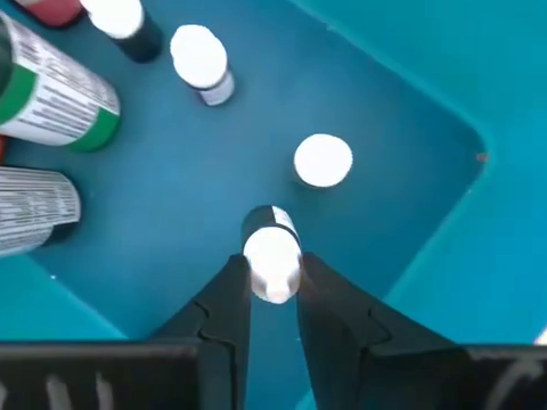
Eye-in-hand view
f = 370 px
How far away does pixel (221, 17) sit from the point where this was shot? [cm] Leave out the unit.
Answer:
16.0
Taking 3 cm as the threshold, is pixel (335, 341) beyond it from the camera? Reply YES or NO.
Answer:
YES
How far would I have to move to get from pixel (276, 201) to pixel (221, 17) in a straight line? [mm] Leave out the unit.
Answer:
84
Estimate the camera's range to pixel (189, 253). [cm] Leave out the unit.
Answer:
16.3
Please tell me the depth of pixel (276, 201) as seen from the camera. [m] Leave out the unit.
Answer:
0.163
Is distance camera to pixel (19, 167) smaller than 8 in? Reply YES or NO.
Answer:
YES
